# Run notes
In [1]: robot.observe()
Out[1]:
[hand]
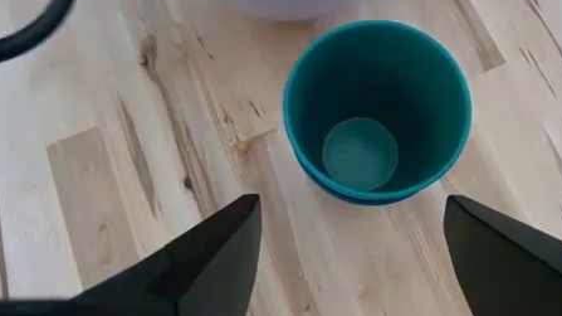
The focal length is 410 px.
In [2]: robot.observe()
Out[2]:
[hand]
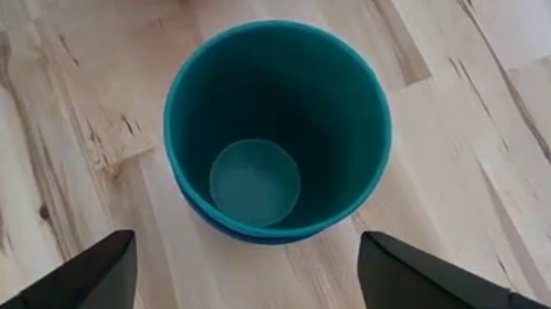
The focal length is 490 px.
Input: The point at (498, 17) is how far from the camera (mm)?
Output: 350mm
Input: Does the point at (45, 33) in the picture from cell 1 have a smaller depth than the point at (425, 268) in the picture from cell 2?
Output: No
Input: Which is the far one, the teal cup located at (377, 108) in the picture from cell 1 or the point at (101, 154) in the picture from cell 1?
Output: The point at (101, 154) in the picture from cell 1
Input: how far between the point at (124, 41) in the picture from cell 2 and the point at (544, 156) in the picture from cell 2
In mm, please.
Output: 271mm
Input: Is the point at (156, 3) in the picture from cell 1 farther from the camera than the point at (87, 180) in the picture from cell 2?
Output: Yes
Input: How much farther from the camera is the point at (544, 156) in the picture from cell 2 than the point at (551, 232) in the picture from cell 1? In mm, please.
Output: 58mm
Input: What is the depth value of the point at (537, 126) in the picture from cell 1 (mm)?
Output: 285mm
